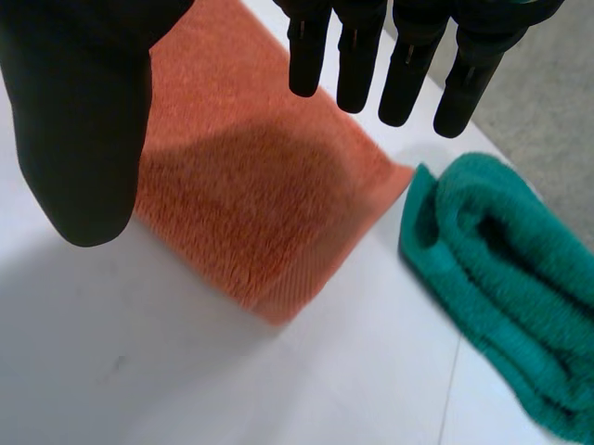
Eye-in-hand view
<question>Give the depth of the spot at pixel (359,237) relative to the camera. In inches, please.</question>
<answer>Around 8.9 inches</answer>
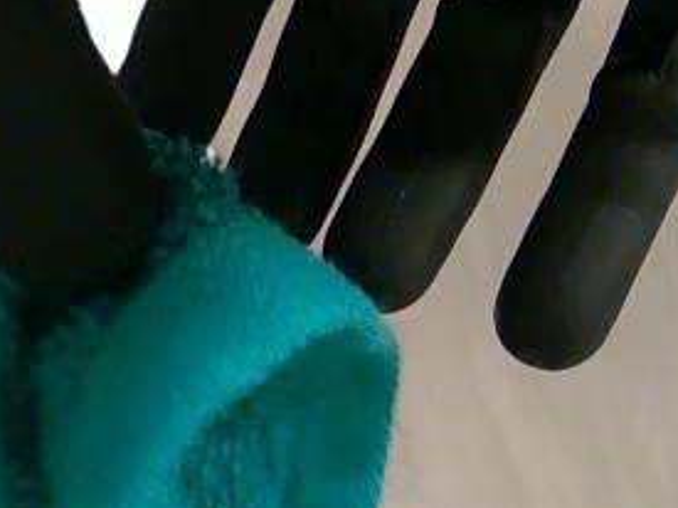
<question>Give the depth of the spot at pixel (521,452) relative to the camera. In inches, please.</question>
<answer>Around 24.7 inches</answer>
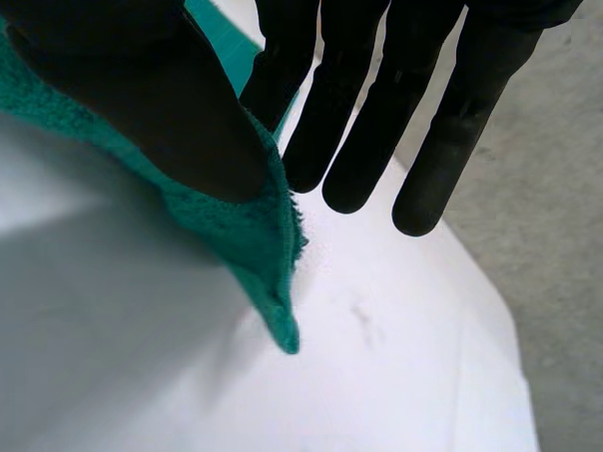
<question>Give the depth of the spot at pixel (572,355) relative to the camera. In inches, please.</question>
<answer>Around 24.3 inches</answer>
